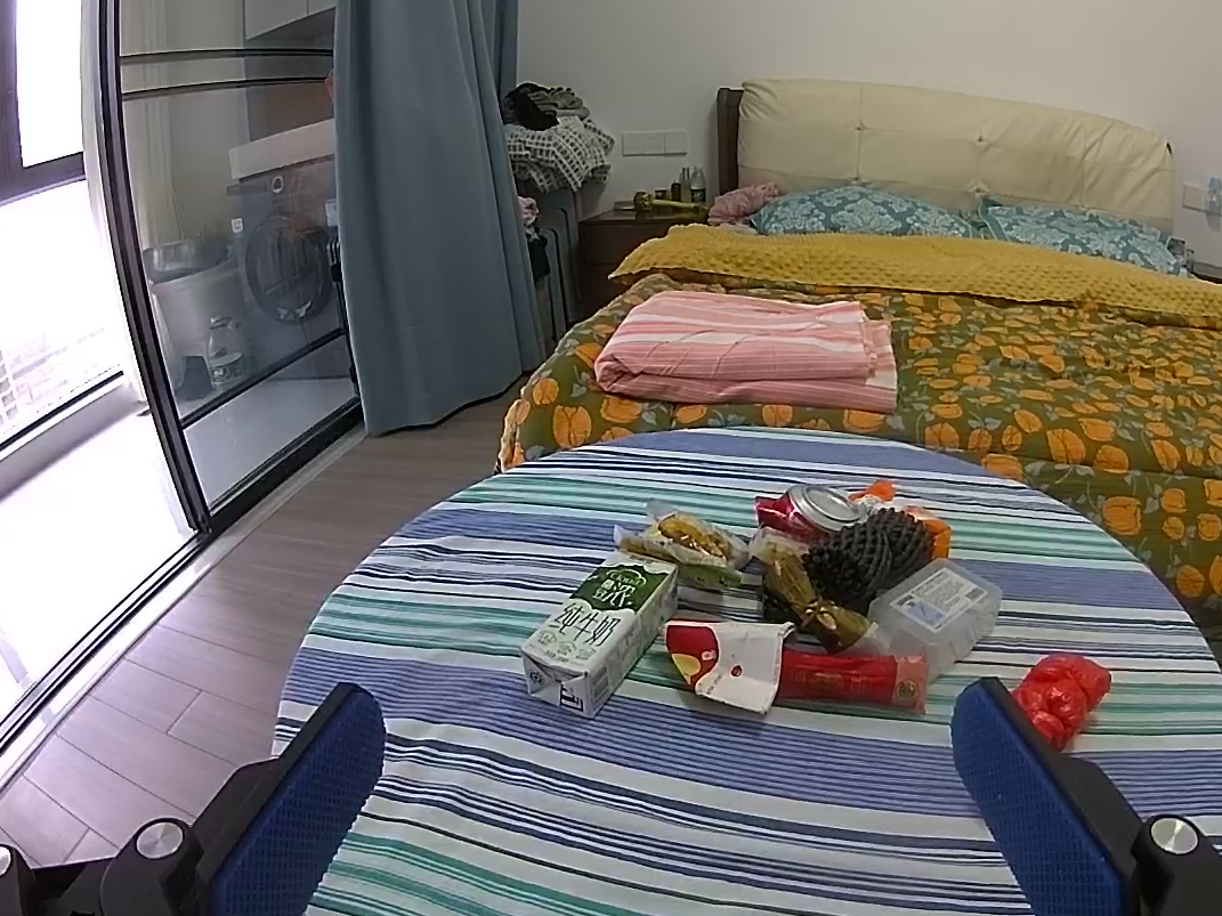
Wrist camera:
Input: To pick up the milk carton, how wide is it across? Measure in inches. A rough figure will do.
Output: 2
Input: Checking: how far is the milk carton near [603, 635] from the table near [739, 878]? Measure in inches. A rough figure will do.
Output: 7
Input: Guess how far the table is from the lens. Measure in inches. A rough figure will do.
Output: 12
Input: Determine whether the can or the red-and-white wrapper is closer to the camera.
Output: red-and-white wrapper
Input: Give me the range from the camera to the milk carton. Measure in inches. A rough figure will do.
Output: 16
